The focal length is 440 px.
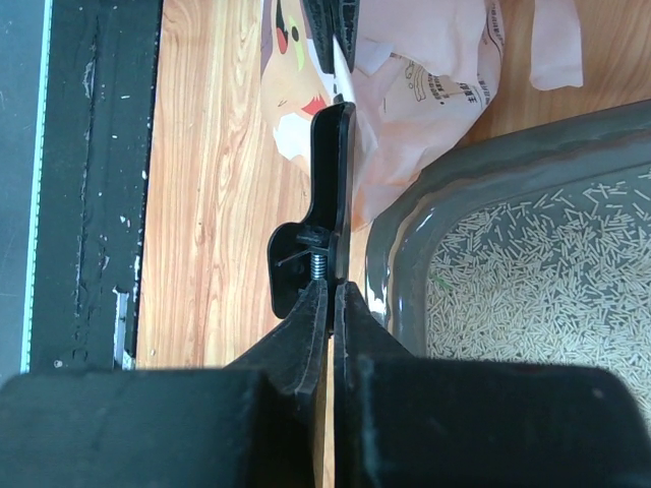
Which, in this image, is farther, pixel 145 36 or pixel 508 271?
pixel 145 36

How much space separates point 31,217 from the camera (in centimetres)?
41.2

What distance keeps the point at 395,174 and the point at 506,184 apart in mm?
45

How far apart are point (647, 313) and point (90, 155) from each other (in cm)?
43.9

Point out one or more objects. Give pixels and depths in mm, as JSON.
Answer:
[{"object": "clip", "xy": [330, 173], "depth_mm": 144}]

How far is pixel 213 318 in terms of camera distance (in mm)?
354

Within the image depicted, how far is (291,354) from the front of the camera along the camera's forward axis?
0.086 m

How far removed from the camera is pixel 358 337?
96 mm

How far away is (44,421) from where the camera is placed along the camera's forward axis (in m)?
0.032

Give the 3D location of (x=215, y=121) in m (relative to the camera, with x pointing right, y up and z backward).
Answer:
(-0.089, 0.099, -0.352)

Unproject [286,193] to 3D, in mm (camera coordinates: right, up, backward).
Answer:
(-30, 38, -332)

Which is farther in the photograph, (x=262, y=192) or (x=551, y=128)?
(x=262, y=192)

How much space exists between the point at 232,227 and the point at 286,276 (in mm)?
214

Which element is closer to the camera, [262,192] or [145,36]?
[262,192]

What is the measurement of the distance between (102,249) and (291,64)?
0.262m

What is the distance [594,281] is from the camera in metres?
0.262

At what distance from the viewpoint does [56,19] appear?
39.8 cm

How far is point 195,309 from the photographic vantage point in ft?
1.179
